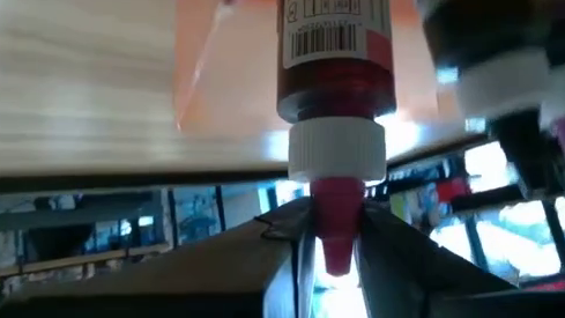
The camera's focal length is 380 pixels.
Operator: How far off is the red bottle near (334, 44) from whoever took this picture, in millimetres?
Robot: 99 millimetres
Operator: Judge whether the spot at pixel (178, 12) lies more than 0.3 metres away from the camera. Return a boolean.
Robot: false
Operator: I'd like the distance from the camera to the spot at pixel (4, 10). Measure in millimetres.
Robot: 183 millimetres
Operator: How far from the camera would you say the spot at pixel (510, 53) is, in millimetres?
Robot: 106 millimetres
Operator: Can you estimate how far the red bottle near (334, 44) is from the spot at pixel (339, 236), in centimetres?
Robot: 5.1 centimetres
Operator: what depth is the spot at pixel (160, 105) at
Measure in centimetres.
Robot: 33.4 centimetres
